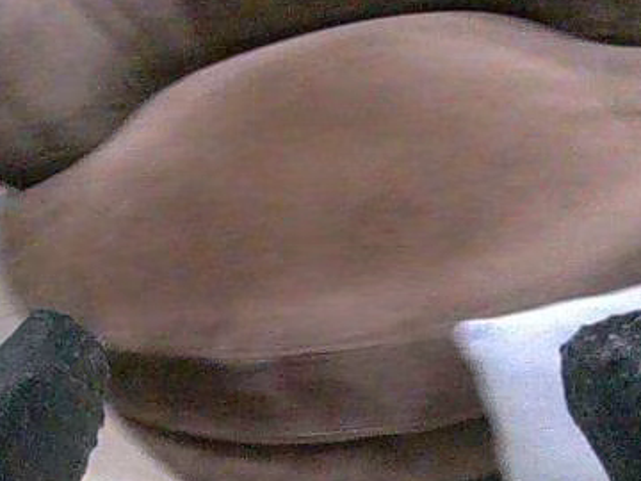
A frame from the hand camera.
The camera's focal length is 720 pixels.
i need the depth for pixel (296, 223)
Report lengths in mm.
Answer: It's about 623 millimetres away.
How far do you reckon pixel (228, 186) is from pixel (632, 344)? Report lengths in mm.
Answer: 597 millimetres or so.
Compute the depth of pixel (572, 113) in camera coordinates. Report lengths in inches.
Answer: Approximately 26.3 inches.
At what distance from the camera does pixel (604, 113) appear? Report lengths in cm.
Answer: It's about 66.7 centimetres away.
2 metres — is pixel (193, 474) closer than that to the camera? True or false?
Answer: true
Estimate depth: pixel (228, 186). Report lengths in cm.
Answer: Somewhere near 67.4 centimetres.
